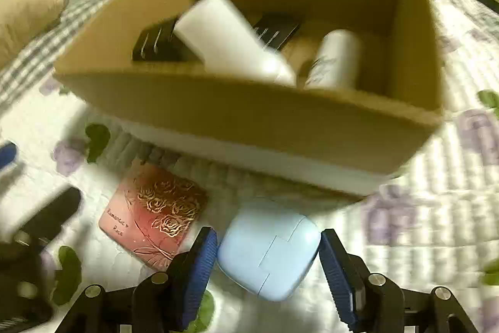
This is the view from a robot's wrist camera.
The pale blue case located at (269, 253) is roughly 4.4 centimeters across.
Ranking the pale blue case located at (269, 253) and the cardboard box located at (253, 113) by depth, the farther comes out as the pale blue case.
